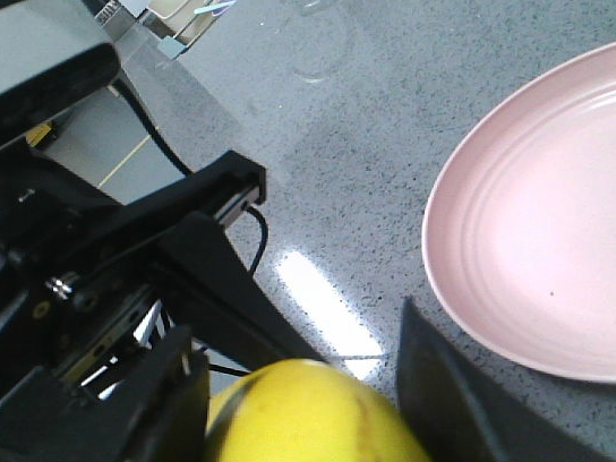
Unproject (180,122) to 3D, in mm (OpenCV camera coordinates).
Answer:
(-180, -153, 779)

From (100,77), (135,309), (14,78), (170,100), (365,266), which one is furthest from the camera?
(170,100)

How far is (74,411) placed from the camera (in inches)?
5.71

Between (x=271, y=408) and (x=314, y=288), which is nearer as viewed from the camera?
(x=271, y=408)

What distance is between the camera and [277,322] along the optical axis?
0.172 metres

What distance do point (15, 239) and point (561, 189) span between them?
0.268 m

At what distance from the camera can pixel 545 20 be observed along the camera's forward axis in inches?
16.10

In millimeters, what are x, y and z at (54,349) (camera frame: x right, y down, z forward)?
(-77, 36, 170)

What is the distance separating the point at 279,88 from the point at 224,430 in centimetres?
57.8

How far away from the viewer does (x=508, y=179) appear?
330mm

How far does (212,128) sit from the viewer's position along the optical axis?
689 millimetres

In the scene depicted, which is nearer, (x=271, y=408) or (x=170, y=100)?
(x=271, y=408)

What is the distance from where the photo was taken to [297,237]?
43.9 centimetres

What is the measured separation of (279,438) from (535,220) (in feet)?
0.846

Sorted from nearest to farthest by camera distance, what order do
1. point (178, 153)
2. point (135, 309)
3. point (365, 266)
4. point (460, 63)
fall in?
point (135, 309) → point (365, 266) → point (460, 63) → point (178, 153)

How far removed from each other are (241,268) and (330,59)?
46.3 centimetres

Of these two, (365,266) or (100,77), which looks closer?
(100,77)

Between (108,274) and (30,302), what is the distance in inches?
0.87

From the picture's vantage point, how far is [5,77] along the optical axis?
0.134 meters

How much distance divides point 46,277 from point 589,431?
212 millimetres

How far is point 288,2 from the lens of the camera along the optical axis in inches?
31.60

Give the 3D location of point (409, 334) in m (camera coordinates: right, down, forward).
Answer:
(0.020, 0.020, 0.111)

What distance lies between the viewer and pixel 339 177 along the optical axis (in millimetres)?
453
